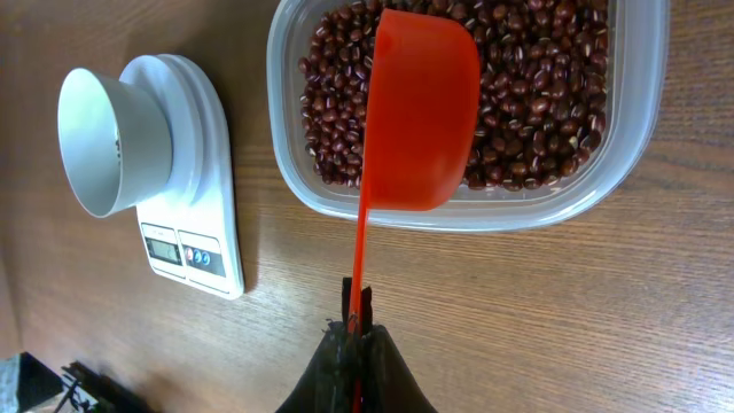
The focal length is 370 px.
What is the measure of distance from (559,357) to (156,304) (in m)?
0.451

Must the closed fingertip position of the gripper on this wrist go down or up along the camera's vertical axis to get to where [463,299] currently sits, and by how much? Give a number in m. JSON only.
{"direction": "down", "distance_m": 0.023}

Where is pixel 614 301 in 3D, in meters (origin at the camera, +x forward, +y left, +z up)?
(0.185, -0.125, -0.048)

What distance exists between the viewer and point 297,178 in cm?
19.3

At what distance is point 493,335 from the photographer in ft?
0.730

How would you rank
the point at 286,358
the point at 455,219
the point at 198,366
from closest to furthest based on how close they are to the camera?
1. the point at 455,219
2. the point at 286,358
3. the point at 198,366

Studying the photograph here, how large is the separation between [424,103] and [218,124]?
10.16 inches

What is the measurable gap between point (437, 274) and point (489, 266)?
3.4cm

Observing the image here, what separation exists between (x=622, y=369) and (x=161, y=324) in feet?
1.574

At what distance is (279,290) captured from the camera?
1.072 feet

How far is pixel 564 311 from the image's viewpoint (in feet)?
0.651

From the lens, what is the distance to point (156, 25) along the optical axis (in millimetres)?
376

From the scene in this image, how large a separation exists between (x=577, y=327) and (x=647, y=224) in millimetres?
64

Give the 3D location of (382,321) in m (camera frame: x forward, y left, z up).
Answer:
(0.268, -0.013, -0.083)

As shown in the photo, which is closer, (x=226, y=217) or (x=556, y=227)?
(x=556, y=227)

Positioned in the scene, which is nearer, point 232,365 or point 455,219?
point 455,219

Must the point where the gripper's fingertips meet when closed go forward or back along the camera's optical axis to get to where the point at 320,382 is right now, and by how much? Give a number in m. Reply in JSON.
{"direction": "back", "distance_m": 0.032}

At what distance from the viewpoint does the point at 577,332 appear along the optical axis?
19.6cm

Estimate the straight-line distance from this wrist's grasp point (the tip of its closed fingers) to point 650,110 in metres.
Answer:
0.107

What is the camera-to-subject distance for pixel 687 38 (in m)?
0.156

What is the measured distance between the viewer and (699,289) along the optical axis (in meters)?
0.165

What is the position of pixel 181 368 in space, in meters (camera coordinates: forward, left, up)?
(0.451, 0.222, -0.199)

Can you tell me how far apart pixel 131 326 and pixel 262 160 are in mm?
377

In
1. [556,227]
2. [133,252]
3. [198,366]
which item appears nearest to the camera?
[556,227]

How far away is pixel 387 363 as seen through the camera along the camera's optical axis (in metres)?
0.070

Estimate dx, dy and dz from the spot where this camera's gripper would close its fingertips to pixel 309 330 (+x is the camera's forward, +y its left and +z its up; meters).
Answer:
(0.218, 0.046, -0.070)

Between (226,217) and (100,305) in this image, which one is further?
(100,305)
